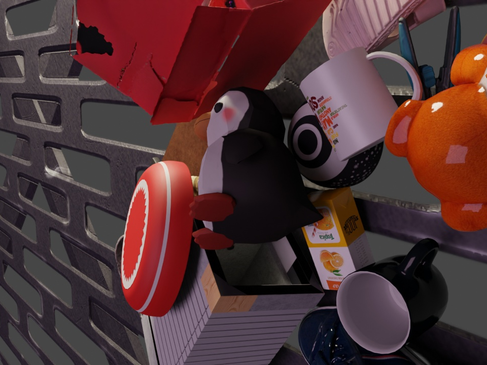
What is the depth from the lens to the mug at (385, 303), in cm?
48.6
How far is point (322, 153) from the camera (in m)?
0.52
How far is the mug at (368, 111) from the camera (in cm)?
46.4
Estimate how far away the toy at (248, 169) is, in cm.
53.9
